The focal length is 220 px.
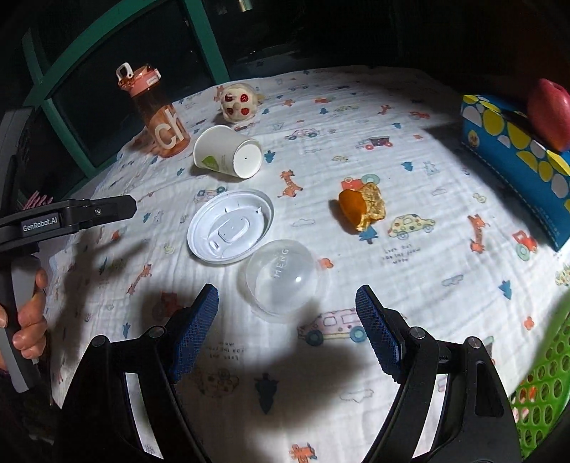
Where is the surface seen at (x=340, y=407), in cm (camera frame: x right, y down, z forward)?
(3.6, 11.8, 10.7)

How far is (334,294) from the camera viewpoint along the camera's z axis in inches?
6.50

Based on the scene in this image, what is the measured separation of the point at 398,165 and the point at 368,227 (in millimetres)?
108

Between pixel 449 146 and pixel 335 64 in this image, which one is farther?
pixel 335 64

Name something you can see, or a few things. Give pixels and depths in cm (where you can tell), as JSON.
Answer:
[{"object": "small plush toy", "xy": [239, 101], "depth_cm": 37.0}, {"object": "green mesh basket", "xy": [542, 395]}, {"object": "white plastic lid", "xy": [231, 225], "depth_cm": 23.4}, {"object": "orange water bottle", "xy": [160, 113]}, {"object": "clear plastic dome", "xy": [283, 280]}, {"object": "blue tissue box", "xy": [517, 156]}]

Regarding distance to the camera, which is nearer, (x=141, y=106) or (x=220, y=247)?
(x=220, y=247)

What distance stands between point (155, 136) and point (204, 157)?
20.4 centimetres

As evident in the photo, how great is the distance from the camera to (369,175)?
0.780ft

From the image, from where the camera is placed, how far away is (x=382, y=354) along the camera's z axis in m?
0.075

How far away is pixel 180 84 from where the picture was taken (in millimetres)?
483

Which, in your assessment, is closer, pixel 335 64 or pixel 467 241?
pixel 467 241

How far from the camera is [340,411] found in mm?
105

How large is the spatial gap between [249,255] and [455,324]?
0.191 meters

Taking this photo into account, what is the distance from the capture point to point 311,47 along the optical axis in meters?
0.474

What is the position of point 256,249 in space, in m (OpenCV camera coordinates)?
(-0.029, 0.019, 0.209)

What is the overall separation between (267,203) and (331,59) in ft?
1.909

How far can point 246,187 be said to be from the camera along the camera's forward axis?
0.903 feet

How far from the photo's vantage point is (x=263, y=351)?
0.486 feet
